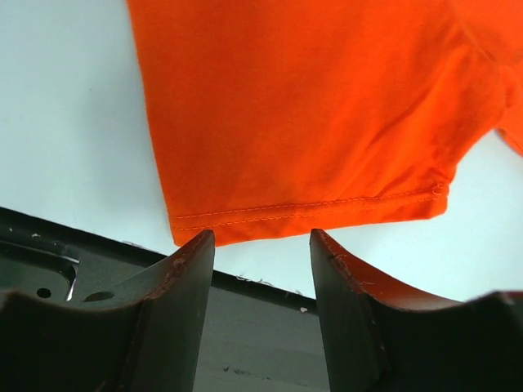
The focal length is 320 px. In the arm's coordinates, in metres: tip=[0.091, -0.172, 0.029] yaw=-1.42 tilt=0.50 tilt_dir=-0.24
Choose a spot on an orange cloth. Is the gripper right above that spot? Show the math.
Orange cloth: pixel (304, 114)
Where the gripper would land: (252, 216)
Gap right in the picture ≈ 0.026 m
Gap up in the picture ≈ 0.052 m
Picture right, in the arm's axes = (cos(yaw), sin(yaw)) = (cos(-1.42), sin(-1.42)) = (0.150, -0.989)
Picture up, in the arm's axes = (-sin(yaw), cos(yaw)) = (0.989, 0.150)
Move = gap right × picture right + gap up × picture up = 0.026 × (0.150, -0.989) + 0.052 × (0.989, 0.150) = (0.055, -0.018) m
New position = tip + move = (0.091, -0.172) + (0.055, -0.018) = (0.146, -0.190) m
Length of the move = √(0.055² + (-0.018)²) = 0.058 m
Lined up (within 0.02 m)? 0.058 ≥ 0.02, so no
